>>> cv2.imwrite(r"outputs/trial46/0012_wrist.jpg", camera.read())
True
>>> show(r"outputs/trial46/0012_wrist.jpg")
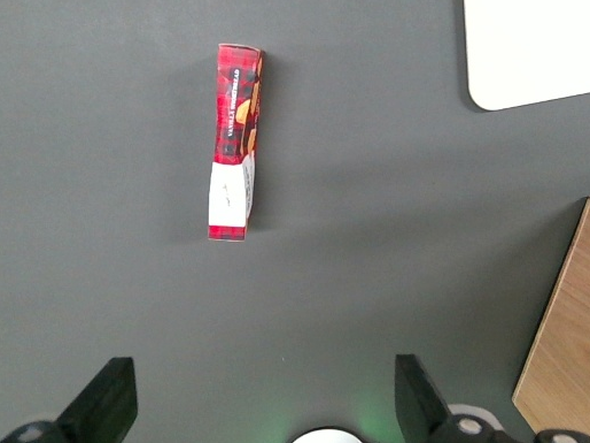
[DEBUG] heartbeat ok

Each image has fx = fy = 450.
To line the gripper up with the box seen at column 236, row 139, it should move 4.8 centimeters to the left and 7.9 centimeters up.
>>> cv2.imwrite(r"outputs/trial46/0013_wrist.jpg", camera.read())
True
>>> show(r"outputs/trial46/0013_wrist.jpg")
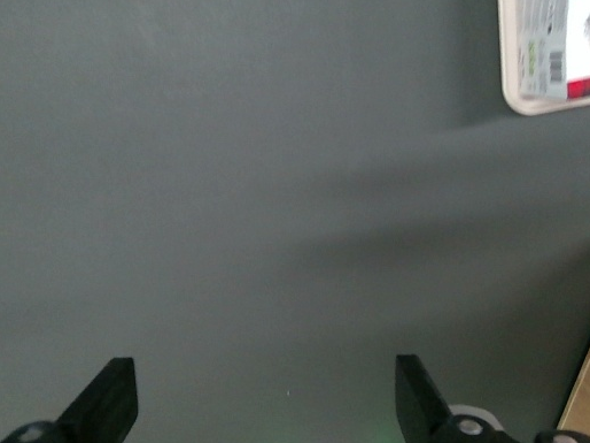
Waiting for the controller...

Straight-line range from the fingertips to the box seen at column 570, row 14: 42.1 centimeters.
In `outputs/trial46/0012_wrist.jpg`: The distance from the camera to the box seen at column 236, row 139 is 46.9 centimeters.
